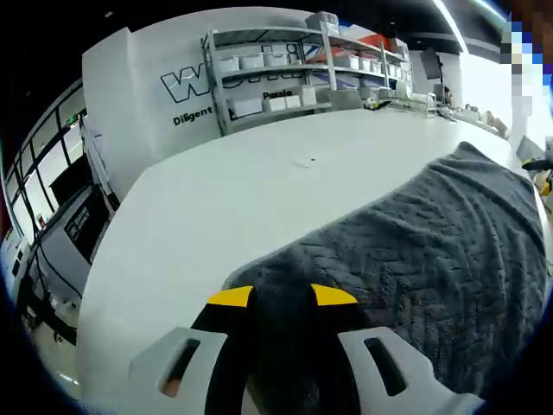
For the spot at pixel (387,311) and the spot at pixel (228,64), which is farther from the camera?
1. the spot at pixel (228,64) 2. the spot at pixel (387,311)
1
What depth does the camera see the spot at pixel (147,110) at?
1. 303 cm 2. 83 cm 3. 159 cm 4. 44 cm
3
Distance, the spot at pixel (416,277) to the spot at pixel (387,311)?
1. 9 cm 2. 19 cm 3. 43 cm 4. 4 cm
4
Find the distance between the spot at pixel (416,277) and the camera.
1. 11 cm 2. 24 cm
1
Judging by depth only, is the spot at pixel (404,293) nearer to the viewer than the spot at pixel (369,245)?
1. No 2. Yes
2
